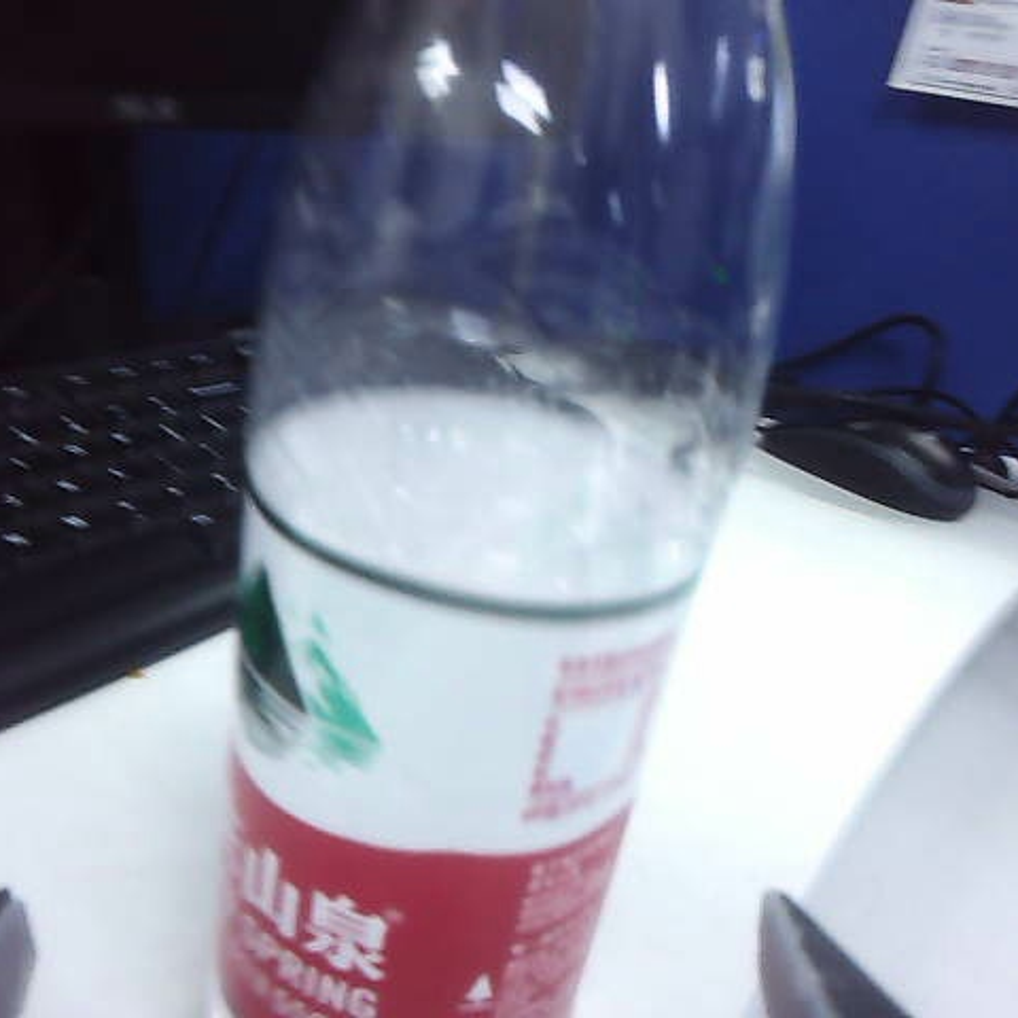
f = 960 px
Let me know the depth of the mouse @ 904,467. -> I'd estimate 46.9 cm.
What's the mouse @ 904,467's width? -> Roughly 3.9 cm.
